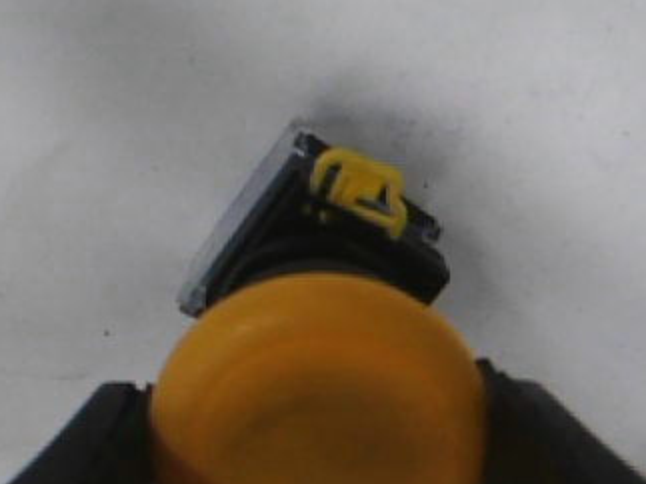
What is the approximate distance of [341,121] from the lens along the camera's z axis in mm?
173

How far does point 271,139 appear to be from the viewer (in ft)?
0.569

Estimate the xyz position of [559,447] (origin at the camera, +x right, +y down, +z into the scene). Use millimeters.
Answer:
(24, 21, 103)

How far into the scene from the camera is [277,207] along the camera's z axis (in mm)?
144

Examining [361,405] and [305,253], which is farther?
[305,253]

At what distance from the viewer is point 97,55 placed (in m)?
0.167

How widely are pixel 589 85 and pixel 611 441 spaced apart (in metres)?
0.072

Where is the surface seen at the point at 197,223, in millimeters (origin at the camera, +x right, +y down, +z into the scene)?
(-23, -3, 178)

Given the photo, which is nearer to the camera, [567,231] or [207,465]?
[207,465]

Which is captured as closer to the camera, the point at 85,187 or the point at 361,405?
the point at 361,405

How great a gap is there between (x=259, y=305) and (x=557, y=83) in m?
0.086

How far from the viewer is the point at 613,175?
18.0 centimetres

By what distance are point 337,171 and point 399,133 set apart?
37 mm

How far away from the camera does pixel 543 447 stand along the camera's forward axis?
10.4 cm

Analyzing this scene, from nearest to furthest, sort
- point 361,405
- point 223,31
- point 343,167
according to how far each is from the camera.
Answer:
point 361,405, point 343,167, point 223,31

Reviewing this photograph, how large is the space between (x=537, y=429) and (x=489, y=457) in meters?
0.015

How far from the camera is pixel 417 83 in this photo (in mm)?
172

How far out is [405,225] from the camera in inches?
5.89

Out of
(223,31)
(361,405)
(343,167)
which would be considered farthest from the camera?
(223,31)

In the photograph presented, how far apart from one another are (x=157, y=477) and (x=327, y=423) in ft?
0.072

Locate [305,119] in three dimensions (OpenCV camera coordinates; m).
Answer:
(-0.003, -0.022, 0.173)

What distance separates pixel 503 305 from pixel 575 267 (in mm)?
15

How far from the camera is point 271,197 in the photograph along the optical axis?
145 mm
